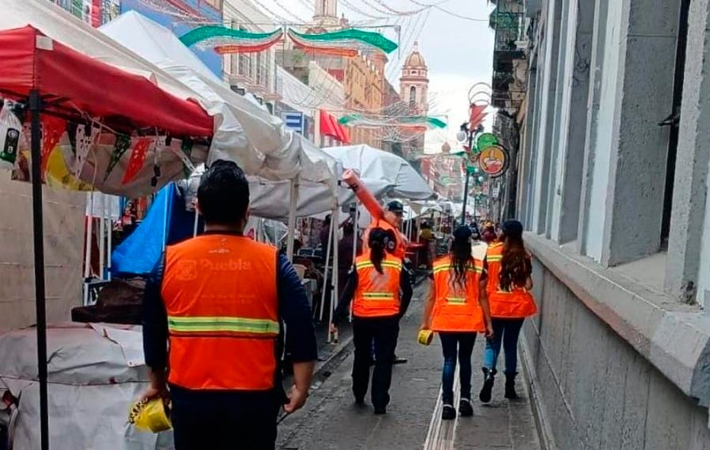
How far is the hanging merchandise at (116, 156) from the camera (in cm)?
665.6
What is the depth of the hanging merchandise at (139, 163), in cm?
689.1
